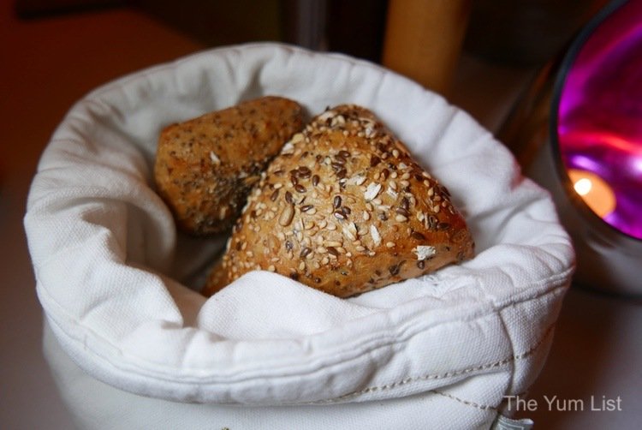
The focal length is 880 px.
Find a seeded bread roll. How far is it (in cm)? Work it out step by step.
Position in the image: (345, 212)
Edge pixels: (237, 223), (450, 202)
Size in the image = √((450 − 237)² + (223 − 202)²) = 214 px
Real size ≈ 8.3 cm
Depth = focal length × real size ÷ size in the image = 880 × 8.3 ÷ 214 = 34.1 cm
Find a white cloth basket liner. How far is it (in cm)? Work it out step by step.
Position in the image: (273, 313)
Edge pixels: (25, 219), (560, 296)
Size in the image = √((560 − 25)² + (296 − 219)²) = 541 px
Real size ≈ 19.8 cm
Depth = focal length × real size ÷ size in the image = 880 × 19.8 ÷ 541 = 32.2 cm
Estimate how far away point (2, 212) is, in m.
0.441
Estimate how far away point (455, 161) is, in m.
0.387
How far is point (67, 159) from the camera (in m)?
0.357
